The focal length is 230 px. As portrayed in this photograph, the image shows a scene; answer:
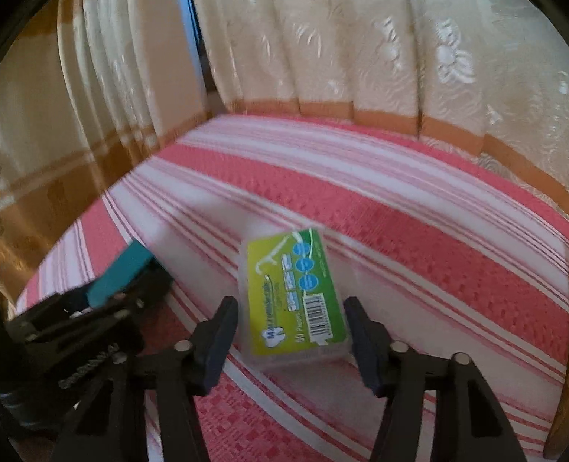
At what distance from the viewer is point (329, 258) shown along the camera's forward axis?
0.498 feet

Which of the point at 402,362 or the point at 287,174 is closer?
the point at 402,362

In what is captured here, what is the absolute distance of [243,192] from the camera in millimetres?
220

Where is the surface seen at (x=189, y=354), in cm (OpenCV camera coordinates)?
(-3.4, 4.4, 6.8)

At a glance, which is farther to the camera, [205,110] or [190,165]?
[205,110]

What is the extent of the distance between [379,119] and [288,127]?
136 mm

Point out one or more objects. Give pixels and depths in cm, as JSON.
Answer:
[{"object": "teal block", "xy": [119, 272], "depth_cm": 12.7}]

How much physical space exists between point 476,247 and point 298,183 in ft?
0.565

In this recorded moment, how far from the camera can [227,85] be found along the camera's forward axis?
38.7cm

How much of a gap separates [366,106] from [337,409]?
332 mm

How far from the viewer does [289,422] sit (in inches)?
3.35

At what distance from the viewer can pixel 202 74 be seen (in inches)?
15.24

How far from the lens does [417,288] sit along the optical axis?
125 millimetres

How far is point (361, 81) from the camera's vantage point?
0.806 feet

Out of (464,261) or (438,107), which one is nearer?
(464,261)

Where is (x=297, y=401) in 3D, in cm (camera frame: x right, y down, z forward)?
(0.6, 8.7, 9.3)

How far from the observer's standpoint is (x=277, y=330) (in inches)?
3.82

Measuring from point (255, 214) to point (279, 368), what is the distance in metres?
0.126
